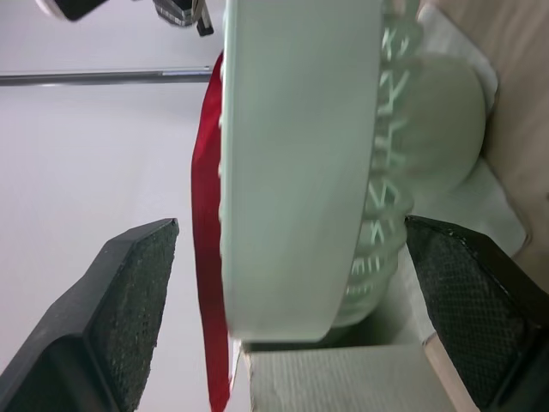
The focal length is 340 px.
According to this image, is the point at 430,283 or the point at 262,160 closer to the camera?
the point at 262,160

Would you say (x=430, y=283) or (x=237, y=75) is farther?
(x=430, y=283)

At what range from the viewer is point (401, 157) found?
0.083m

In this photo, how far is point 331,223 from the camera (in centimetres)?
6.8

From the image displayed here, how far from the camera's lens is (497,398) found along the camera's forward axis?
0.209 feet

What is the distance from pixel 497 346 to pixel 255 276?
48 millimetres

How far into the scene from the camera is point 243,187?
2.51 inches

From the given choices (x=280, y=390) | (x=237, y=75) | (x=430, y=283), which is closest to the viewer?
(x=237, y=75)

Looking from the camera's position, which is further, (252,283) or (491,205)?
(491,205)

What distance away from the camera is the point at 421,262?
3.67 inches

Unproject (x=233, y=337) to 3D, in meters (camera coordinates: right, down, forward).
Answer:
(-0.010, 0.032, 0.083)

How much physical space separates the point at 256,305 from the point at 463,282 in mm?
46

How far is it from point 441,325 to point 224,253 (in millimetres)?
56

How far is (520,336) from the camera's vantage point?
0.058 metres

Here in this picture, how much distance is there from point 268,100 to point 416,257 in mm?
65

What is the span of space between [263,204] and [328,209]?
0.013 m

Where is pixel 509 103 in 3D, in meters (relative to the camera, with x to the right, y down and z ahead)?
(0.072, -0.031, 0.102)

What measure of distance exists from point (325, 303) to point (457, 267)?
3.0 cm

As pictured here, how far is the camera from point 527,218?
9.6cm

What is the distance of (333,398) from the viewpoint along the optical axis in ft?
0.408

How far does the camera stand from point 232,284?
0.072 metres

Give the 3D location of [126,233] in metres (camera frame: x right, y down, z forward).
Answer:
(-0.036, 0.007, 0.081)

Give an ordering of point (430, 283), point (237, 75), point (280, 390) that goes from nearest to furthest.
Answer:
point (237, 75)
point (430, 283)
point (280, 390)
